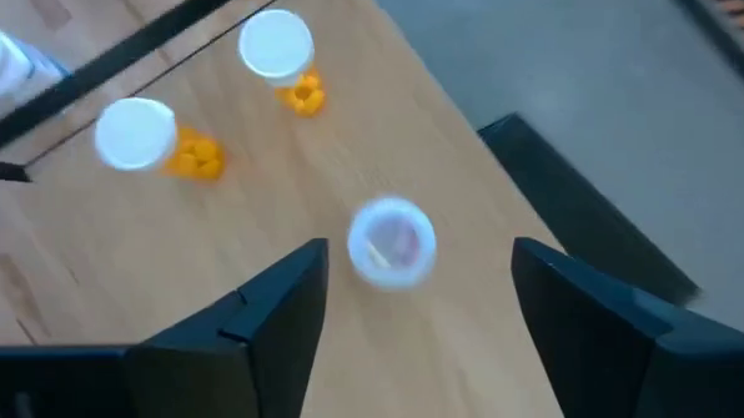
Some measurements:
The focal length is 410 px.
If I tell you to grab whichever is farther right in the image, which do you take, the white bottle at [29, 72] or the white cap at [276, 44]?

the white cap

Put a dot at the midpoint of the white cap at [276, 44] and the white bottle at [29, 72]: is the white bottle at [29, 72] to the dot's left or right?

left

